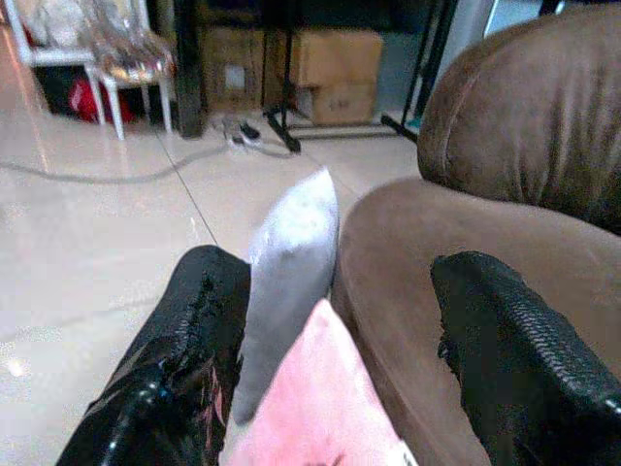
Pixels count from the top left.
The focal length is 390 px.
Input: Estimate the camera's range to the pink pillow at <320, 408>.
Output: 15.0 in
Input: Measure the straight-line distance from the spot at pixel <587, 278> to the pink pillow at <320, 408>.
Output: 14.6 in
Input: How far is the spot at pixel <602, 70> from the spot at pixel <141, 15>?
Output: 71.9 in
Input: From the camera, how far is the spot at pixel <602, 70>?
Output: 24.8 in
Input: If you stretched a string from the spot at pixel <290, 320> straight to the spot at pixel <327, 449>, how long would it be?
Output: 10.6 in
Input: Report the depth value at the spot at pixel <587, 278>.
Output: 19.3 in
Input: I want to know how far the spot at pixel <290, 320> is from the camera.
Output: 23.9 in
